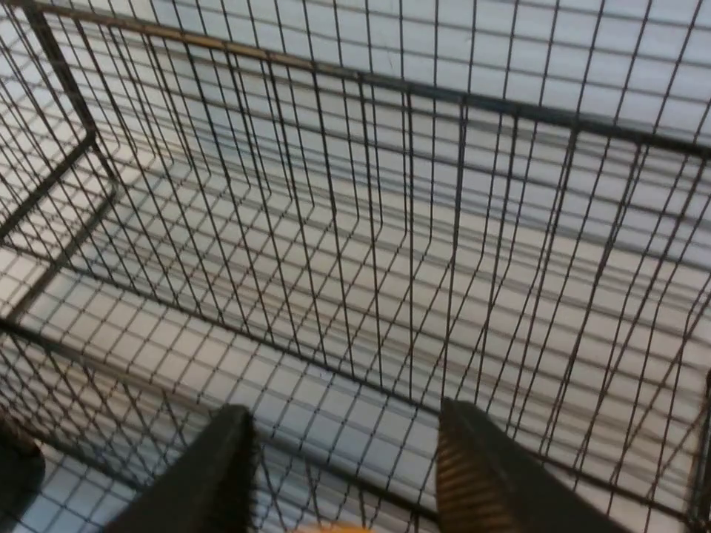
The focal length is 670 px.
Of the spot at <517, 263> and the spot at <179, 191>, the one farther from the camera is the spot at <179, 191>.
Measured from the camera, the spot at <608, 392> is 32.6cm away.
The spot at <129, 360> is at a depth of 35.4cm.
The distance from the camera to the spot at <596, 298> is 35.8cm.
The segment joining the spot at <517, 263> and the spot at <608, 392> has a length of 8.6cm.
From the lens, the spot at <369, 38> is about 32.5cm away.
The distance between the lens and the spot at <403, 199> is 41.6cm.
